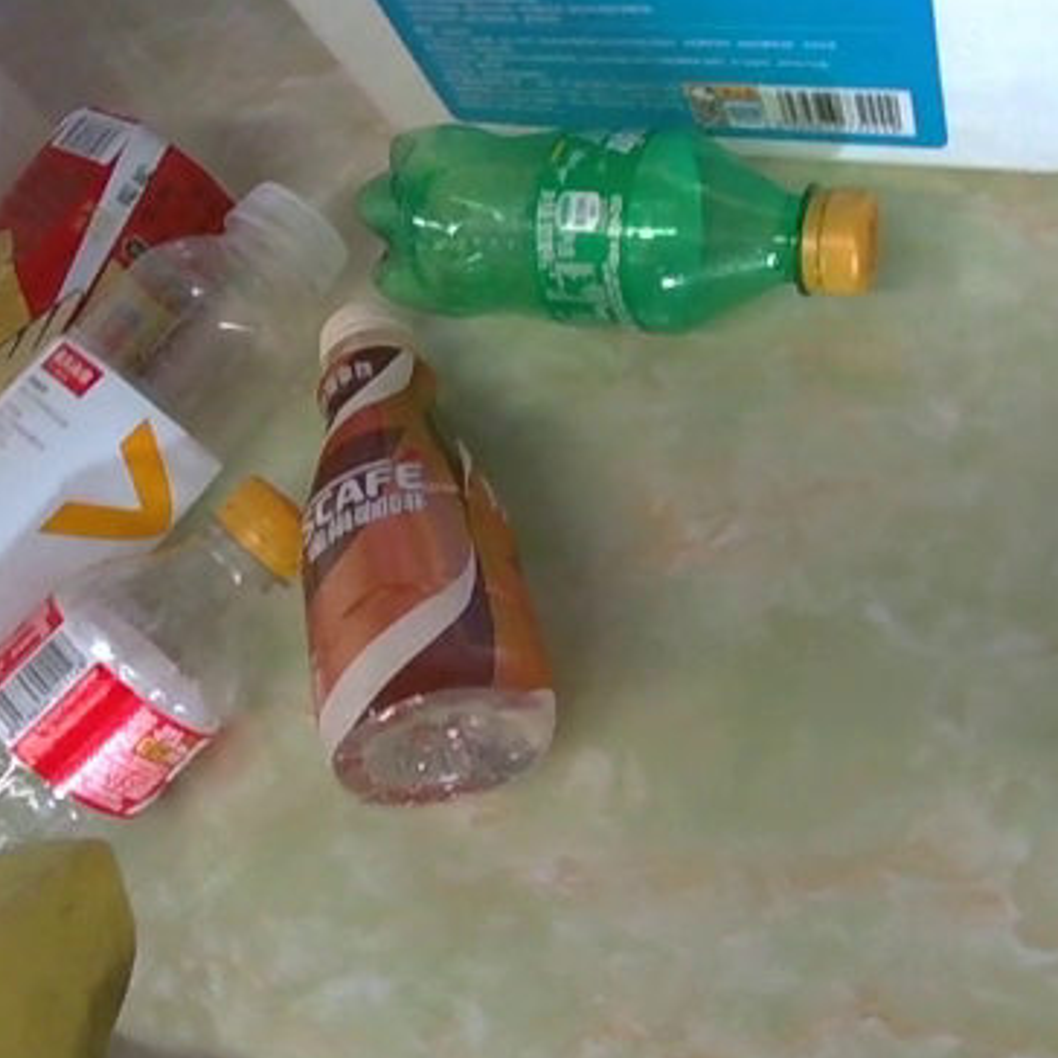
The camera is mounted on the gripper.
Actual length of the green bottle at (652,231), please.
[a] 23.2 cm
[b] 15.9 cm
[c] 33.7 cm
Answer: b
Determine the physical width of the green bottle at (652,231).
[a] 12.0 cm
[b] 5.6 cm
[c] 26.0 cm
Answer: b
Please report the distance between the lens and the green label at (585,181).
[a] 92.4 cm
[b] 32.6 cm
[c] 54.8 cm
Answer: b
